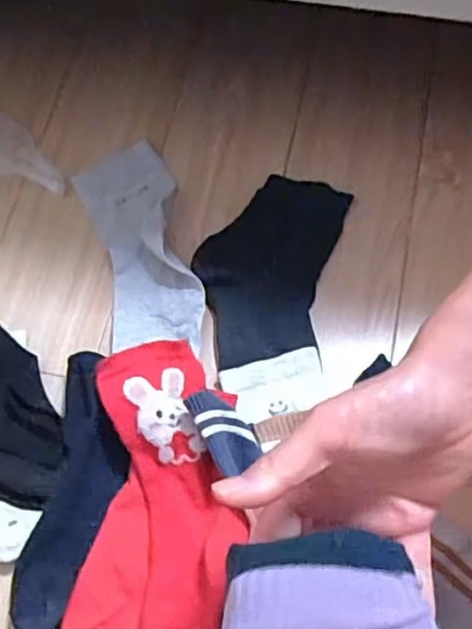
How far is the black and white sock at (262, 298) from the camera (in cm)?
55.1
